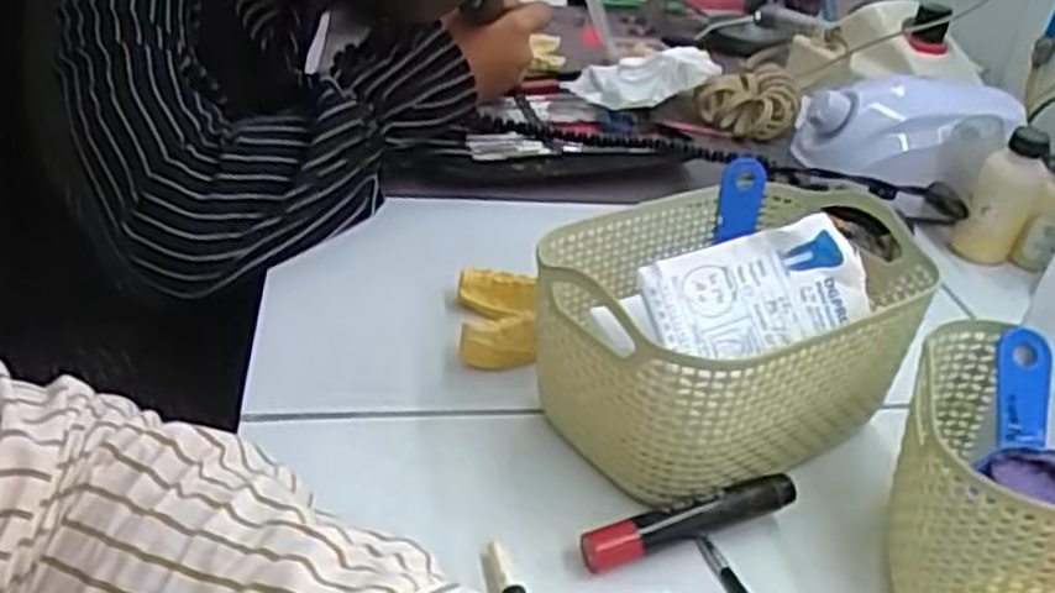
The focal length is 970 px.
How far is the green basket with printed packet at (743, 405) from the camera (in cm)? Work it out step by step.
Edge pixels: (538, 287), (938, 287)
Actual size: about 18.1 cm
Size in pixels = 938 - 538 = 400 px
Distance = focal length * actual size / size in pixels = 970 * 18.1 / 400 = 43.9 cm
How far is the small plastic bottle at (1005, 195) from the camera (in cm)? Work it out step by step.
Edge pixels: (1040, 129), (969, 260)
Actual size: about 9.2 cm
Size in pixels = sqrt((1040 - 969)^2 + (260 - 129)^2) = 149 px
Distance = focal length * actual size / size in pixels = 970 * 9.2 / 149 = 59.9 cm
